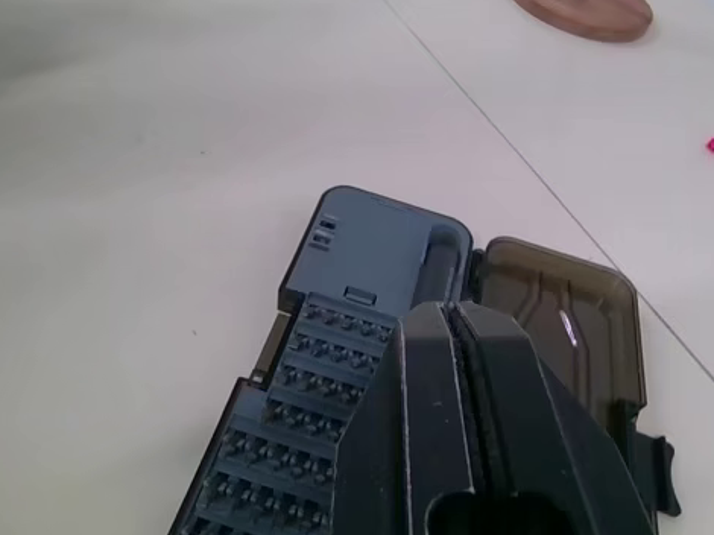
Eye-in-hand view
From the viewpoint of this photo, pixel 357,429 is 7 cm away.
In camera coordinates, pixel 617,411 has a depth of 26 cm.
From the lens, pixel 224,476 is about 20 cm away.
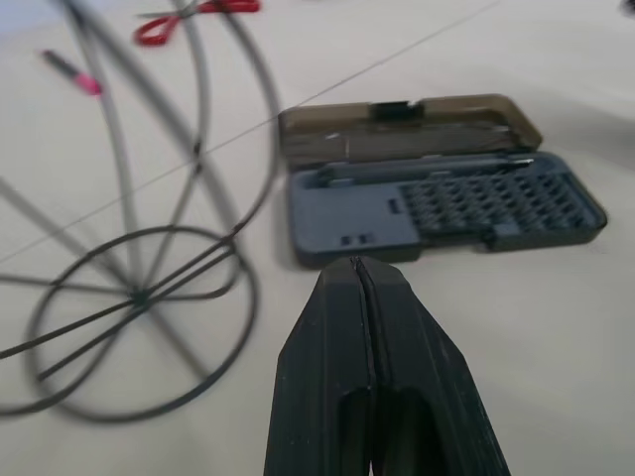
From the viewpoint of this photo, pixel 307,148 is 31 cm away.
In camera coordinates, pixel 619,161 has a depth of 30 cm.
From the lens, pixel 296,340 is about 7 cm away.
